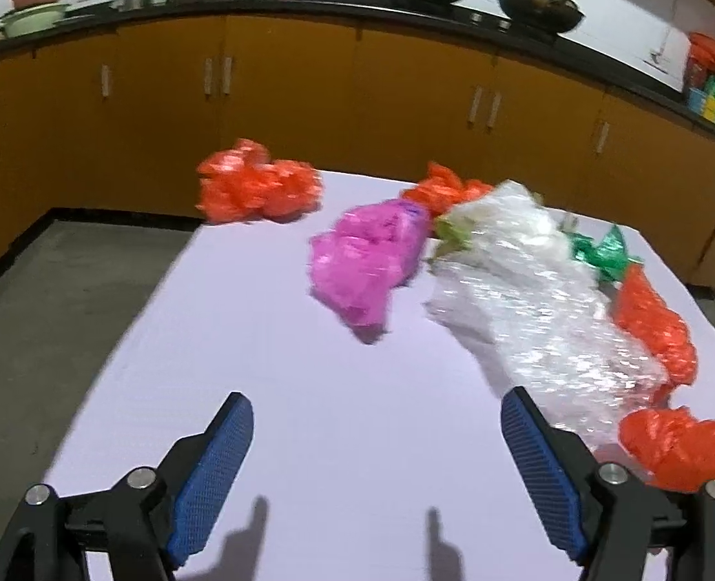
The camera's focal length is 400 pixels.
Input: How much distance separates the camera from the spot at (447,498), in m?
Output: 0.187 meters.
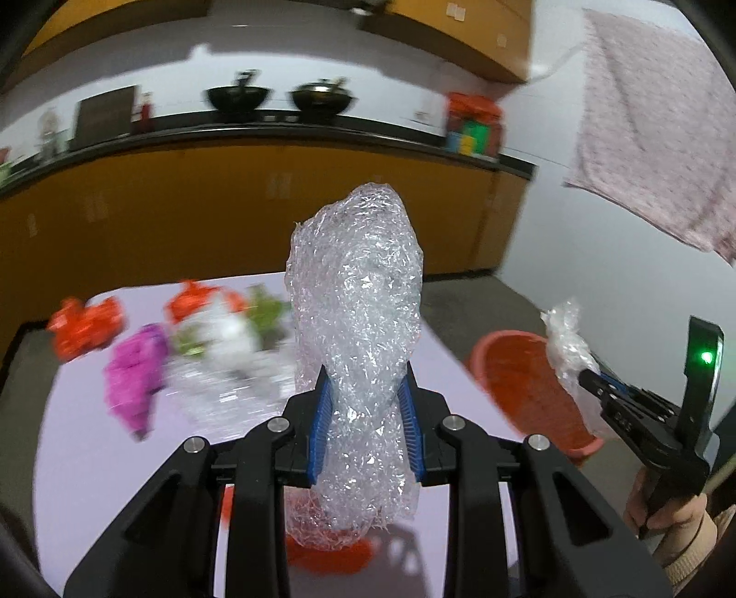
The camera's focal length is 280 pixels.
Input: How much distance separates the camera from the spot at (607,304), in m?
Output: 1.175 meters.
